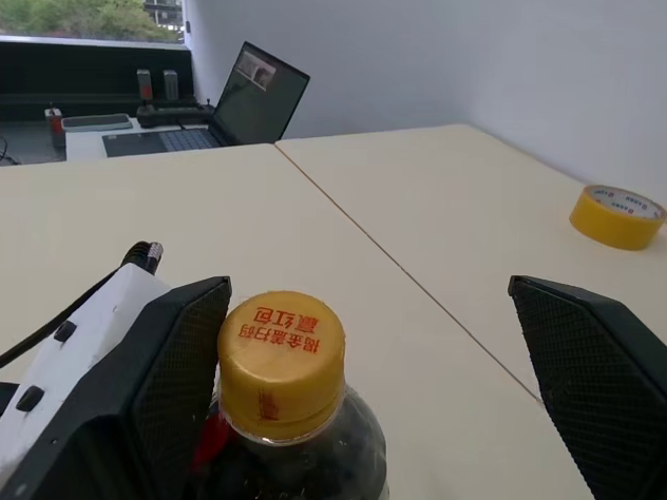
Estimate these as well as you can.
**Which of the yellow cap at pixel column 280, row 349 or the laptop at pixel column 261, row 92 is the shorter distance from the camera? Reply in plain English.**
Comparing how far the yellow cap at pixel column 280, row 349 and the laptop at pixel column 261, row 92 are from the camera, the nearer is the yellow cap.

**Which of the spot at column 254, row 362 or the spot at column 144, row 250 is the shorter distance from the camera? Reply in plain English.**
Comparing how far the spot at column 254, row 362 and the spot at column 144, row 250 are from the camera, the nearer is the spot at column 254, row 362.

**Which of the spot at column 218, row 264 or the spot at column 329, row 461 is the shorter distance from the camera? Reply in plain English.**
Comparing how far the spot at column 218, row 264 and the spot at column 329, row 461 are from the camera, the nearer is the spot at column 329, row 461.

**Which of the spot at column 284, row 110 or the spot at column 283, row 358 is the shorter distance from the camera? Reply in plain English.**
Comparing how far the spot at column 284, row 110 and the spot at column 283, row 358 are from the camera, the nearer is the spot at column 283, row 358.

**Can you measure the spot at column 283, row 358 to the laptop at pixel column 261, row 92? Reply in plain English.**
The direct distance between the spot at column 283, row 358 and the laptop at pixel column 261, row 92 works out to 92.9 centimetres.

